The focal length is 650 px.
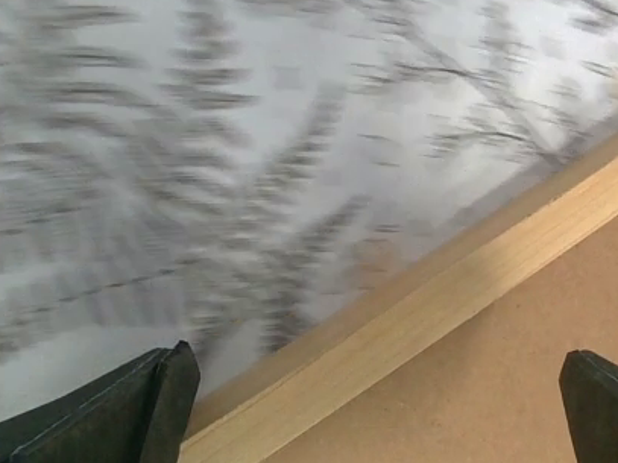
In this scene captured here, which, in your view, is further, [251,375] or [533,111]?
[533,111]

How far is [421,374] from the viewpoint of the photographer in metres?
0.172

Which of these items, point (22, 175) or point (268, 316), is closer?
point (22, 175)

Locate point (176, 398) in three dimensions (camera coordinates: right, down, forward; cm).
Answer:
(-2.8, 3.6, 14.1)

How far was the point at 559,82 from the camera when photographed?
18.1cm

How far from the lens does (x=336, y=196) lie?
6.42 inches

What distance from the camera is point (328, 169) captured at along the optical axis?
16.2cm

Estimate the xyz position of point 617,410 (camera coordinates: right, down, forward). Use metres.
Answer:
(0.054, 0.031, 0.107)

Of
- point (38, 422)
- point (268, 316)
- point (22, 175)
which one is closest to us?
point (38, 422)

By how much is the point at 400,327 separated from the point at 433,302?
0.42 inches

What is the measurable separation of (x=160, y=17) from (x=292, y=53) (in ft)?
0.097

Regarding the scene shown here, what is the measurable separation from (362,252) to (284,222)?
0.022 metres

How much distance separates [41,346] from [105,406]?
0.045 m

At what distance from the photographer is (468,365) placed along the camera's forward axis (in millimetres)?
177

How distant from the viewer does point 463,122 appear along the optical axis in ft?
0.566

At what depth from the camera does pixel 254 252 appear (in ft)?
0.518

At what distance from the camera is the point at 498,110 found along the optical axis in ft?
0.575

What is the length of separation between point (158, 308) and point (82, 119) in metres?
0.044

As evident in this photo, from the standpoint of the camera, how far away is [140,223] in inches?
5.86

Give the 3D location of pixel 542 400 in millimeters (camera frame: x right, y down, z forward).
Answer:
(71, 51, 188)

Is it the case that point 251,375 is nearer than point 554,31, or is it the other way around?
point 251,375

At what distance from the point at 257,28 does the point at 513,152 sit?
0.252 ft

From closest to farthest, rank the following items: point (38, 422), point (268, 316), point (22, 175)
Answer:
point (38, 422), point (22, 175), point (268, 316)
